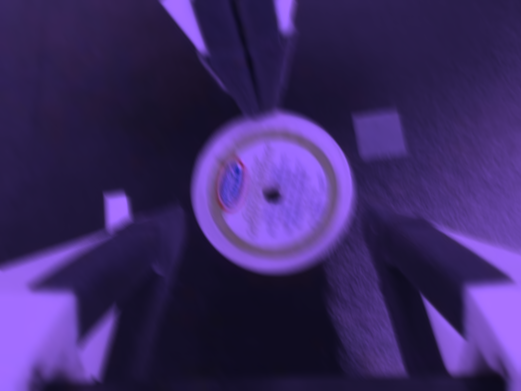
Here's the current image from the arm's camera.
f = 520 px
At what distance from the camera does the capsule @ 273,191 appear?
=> It's about 171 millimeters away.
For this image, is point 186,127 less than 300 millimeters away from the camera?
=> yes
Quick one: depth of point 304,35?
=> Approximately 210 millimeters.
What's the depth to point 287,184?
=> Looks like 172 millimeters.
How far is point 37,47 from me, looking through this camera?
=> Its depth is about 208 millimeters.
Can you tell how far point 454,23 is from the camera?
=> Close to 209 millimeters.
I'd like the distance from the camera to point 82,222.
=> It's roughly 194 millimeters from the lens.
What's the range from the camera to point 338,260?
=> 196 millimeters or so.
